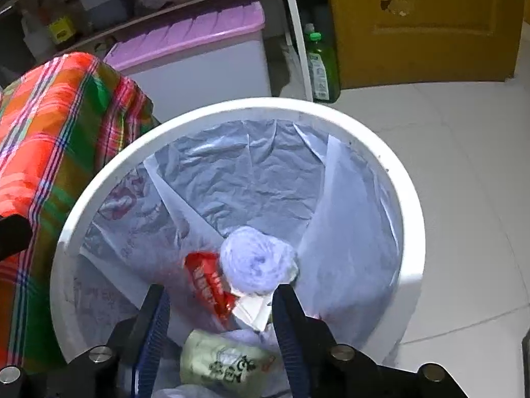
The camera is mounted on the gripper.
Is the red wrapper at x=208, y=284 narrow enough for gripper fingers that max out at 3 inches?
Yes.
Which is it in the photo: is the pale green printed wrapper at x=226, y=366 up or down from the red wrapper at x=208, y=284?
Down.
